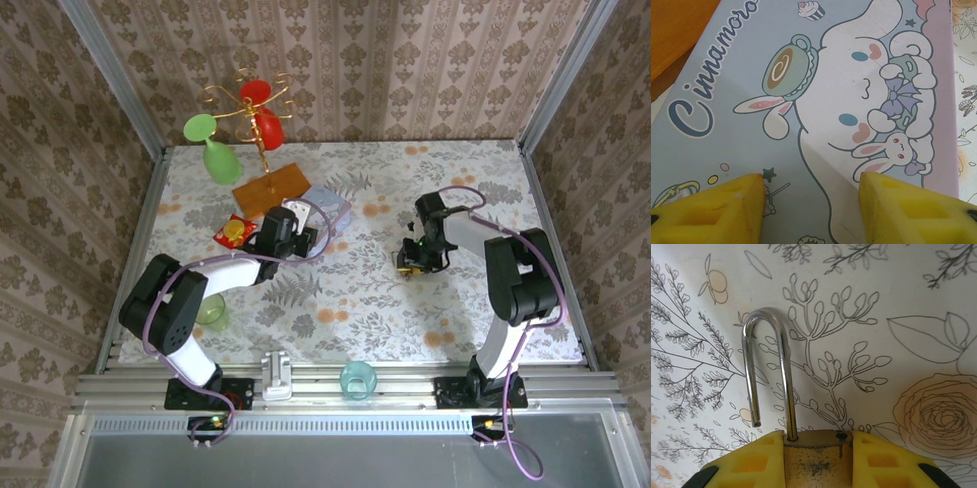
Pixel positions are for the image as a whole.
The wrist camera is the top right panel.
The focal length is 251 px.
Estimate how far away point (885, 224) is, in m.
0.064
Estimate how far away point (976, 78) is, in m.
0.203
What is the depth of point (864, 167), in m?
0.103
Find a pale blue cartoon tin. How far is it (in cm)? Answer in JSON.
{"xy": [843, 69], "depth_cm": 12.5}
